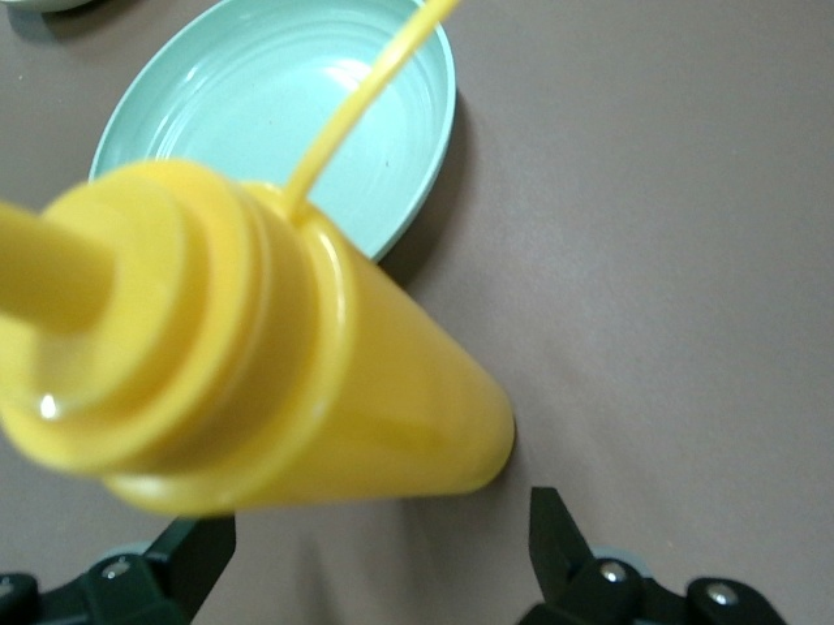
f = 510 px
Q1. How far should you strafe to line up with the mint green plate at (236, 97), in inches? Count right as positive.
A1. -3.5

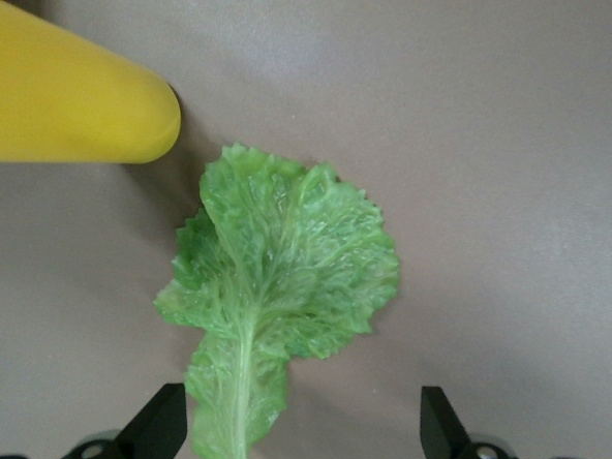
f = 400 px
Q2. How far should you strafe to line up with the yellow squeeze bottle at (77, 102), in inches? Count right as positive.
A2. -2.8

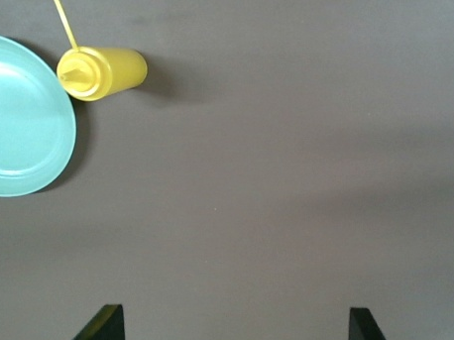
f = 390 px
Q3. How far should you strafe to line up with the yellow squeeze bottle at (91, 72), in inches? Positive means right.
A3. -5.4

